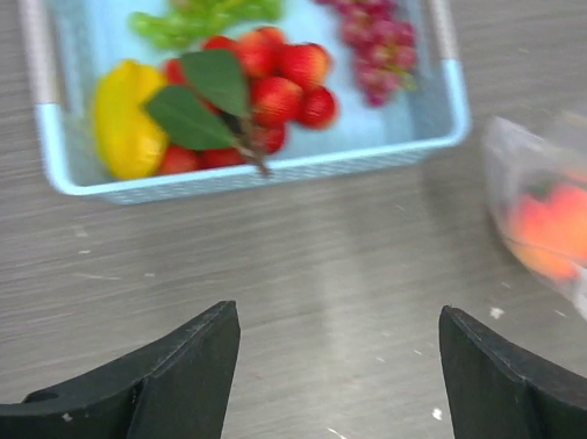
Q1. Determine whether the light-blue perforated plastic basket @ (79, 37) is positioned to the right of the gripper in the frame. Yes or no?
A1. No.

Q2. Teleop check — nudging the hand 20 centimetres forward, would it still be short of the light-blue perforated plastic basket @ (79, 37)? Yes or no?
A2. Yes.

